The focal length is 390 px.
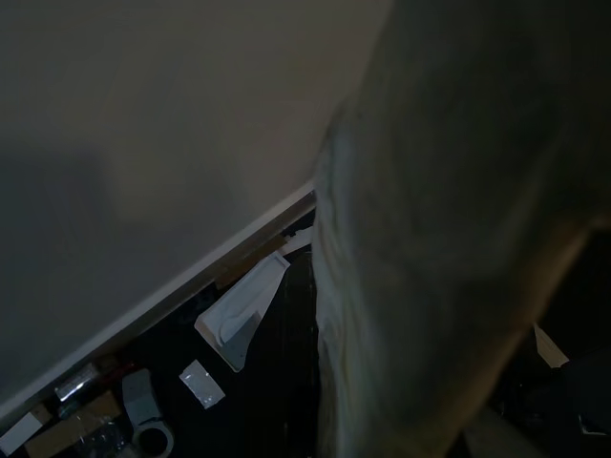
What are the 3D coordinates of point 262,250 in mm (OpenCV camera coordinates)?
(-85, 39, 643)

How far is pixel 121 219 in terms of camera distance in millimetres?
343

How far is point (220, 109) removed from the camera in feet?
1.030

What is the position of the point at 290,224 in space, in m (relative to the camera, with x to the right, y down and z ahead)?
(-0.038, -0.004, 0.661)

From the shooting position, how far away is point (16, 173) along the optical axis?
0.237 metres

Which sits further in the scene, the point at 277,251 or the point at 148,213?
the point at 277,251

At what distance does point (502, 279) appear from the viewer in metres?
0.105

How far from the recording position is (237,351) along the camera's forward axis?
1.979 feet

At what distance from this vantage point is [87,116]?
239 millimetres

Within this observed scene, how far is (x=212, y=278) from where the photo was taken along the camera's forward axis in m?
0.617

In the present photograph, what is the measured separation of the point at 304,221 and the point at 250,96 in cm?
35.7

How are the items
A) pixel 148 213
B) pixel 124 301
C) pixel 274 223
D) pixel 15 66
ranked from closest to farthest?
1. pixel 15 66
2. pixel 148 213
3. pixel 124 301
4. pixel 274 223

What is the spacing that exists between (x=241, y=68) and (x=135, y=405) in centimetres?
50.8

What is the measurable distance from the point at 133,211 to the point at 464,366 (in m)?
0.327

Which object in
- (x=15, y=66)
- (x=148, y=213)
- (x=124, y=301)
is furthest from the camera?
(x=124, y=301)

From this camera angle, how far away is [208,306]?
0.619 meters

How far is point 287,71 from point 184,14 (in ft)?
0.395

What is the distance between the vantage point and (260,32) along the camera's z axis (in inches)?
10.89

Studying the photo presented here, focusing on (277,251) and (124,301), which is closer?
(124,301)

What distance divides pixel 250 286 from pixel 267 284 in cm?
2.8

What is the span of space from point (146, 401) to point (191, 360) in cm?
8.3

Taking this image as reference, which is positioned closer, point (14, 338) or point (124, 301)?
point (14, 338)

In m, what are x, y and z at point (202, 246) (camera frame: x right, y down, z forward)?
(-0.152, 0.027, 0.532)
